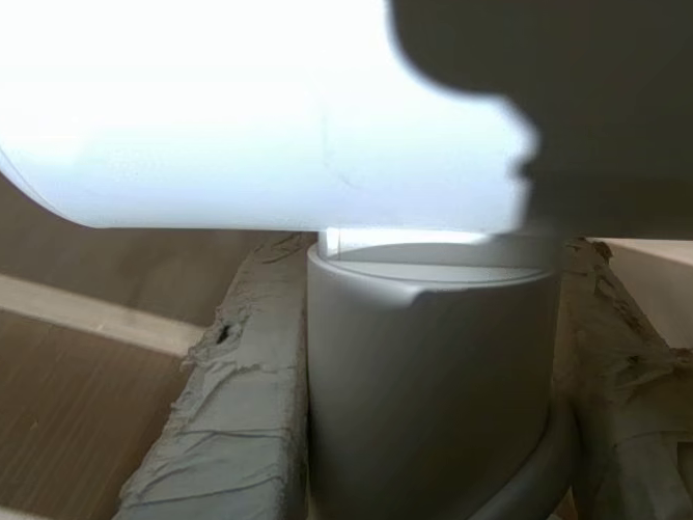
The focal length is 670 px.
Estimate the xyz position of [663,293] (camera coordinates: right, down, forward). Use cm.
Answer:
(14.5, 1.5, 29.7)

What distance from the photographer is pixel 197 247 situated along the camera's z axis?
287 mm

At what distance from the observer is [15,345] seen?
25.2cm

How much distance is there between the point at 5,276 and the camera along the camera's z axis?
26.3 cm

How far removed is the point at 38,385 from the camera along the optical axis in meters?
0.242

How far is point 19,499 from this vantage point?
212 millimetres

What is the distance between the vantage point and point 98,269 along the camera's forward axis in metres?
0.271

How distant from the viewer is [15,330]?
0.842 ft

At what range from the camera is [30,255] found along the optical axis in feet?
0.889

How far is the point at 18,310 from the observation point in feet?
0.861
